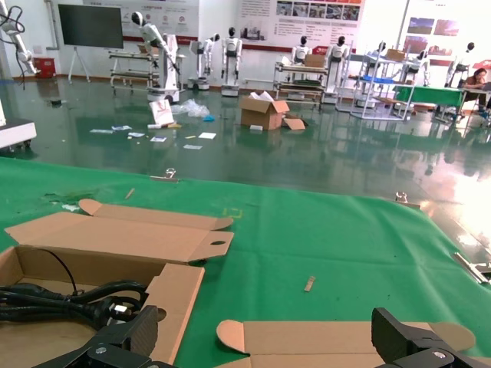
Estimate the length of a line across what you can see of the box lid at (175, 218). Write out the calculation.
Actual size ≈ 29.4 cm
Endpoints: (80, 206), (229, 226)
Size in the image = sqrt((229 - 80)^2 + (226 - 206)^2) = 150 px
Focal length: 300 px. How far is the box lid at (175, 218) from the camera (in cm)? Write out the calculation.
Distance from the camera = focal length * actual size / size in the image = 300 * 29.4 / 150 = 58.8 cm
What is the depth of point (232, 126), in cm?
420.6
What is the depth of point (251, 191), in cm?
73.6
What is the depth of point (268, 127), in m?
4.140
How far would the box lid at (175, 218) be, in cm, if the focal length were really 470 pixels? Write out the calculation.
Distance from the camera = focal length * actual size / size in the image = 470 * 29.4 / 150 = 92.1 cm
